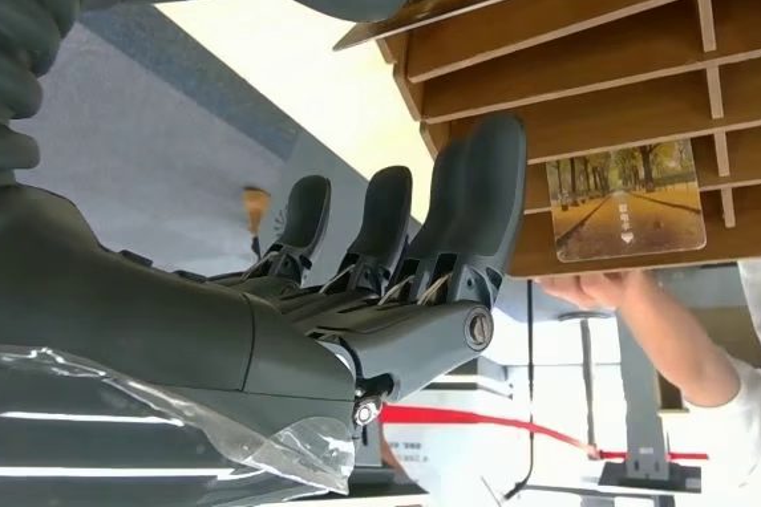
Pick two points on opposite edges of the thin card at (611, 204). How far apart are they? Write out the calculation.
True size ≈ 5.3 cm
Endpoints: (552, 213), (699, 192)
Size in the image = √((699 - 552)² + (213 - 192)²) = 148 px
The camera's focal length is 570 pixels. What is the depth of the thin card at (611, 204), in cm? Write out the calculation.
Depth = focal length × true size / size in the image = 570 × 5.3 / 148 = 20.4 cm
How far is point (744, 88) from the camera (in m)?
0.187
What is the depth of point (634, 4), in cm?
16.8
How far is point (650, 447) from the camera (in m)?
3.009
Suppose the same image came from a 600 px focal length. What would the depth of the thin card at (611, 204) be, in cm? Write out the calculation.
Depth = focal length × true size / size in the image = 600 × 5.3 / 148 = 21.5 cm
